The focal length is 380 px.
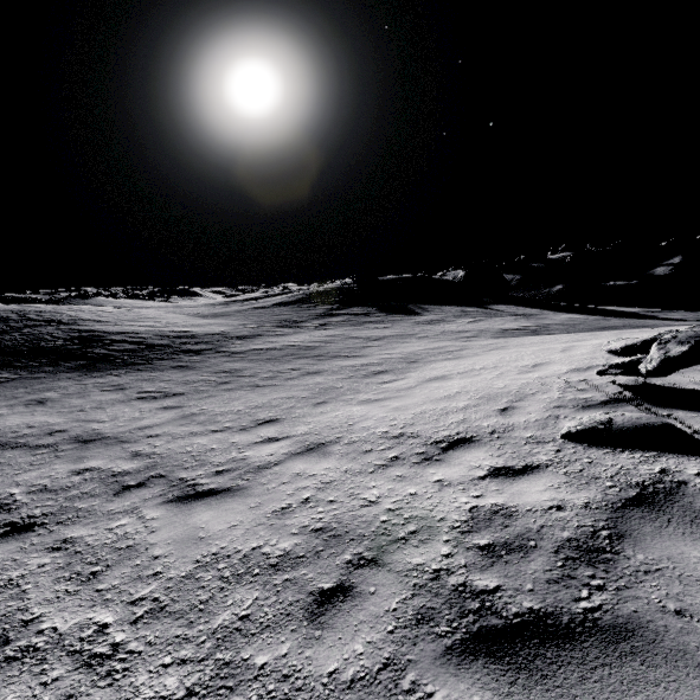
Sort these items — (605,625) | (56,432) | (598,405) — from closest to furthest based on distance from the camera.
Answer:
(605,625) < (598,405) < (56,432)

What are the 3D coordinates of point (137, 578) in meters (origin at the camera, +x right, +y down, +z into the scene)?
(-2.03, 2.19, 3.60)

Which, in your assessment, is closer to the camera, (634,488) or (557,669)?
(557,669)

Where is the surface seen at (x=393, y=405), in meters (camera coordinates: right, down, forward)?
(0.85, 1.10, 7.44)

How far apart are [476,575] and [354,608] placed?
0.95 m

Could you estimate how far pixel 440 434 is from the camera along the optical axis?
5.60 metres

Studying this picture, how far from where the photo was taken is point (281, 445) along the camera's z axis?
6458mm

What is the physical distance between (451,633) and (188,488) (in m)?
4.13

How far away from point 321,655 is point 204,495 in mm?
3066

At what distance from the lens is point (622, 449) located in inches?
164

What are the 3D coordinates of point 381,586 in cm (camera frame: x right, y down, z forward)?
(25, 185, 296)

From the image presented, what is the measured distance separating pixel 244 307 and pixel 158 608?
101 feet

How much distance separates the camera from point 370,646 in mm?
2519

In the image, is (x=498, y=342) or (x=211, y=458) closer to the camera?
(x=211, y=458)

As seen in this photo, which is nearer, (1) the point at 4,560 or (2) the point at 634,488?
(2) the point at 634,488

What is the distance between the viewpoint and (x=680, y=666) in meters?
2.08

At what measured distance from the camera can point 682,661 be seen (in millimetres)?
2099

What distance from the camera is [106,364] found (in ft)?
46.9

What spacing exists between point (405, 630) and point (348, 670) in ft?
1.45

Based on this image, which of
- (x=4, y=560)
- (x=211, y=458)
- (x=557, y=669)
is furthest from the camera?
(x=211, y=458)

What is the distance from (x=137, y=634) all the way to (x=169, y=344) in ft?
52.6

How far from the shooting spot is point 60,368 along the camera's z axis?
13.8 metres

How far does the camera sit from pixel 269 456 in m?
6.05
